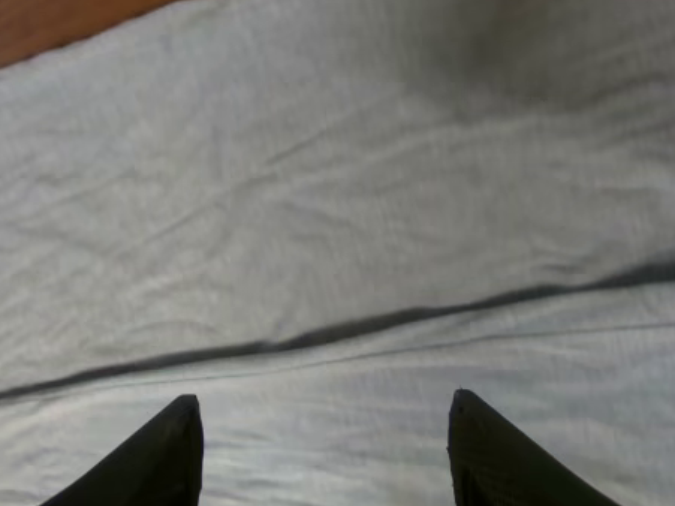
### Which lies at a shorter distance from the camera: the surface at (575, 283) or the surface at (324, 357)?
The surface at (575, 283) is the nearer one.

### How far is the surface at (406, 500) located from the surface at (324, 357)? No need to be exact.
About 3 in apart.

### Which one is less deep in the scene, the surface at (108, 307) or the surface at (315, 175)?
The surface at (315, 175), it seems.

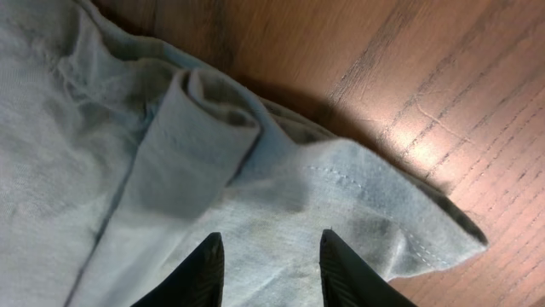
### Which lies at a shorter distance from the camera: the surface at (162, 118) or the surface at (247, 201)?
The surface at (162, 118) is the nearer one.

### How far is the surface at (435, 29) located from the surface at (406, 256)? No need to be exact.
About 3 in apart.

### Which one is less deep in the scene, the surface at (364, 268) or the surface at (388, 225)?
The surface at (364, 268), it seems.

